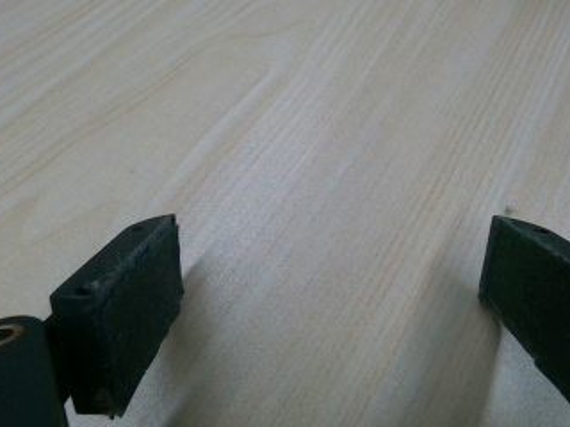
<question>In this image, which is closer: pixel (529,246) or pixel (72,157)?</question>
<answer>pixel (529,246)</answer>
<question>farther from camera: pixel (195,209) or pixel (515,54)?</question>
<answer>pixel (515,54)</answer>
<question>What is the depth value of pixel (41,127)?</question>
<answer>132mm</answer>
<question>Check which of pixel (225,64) and pixel (351,166) is farther from the camera.</question>
<answer>pixel (225,64)</answer>
<question>Distance from pixel (72,157) to pixel (351,166)?</question>
<answer>90mm</answer>
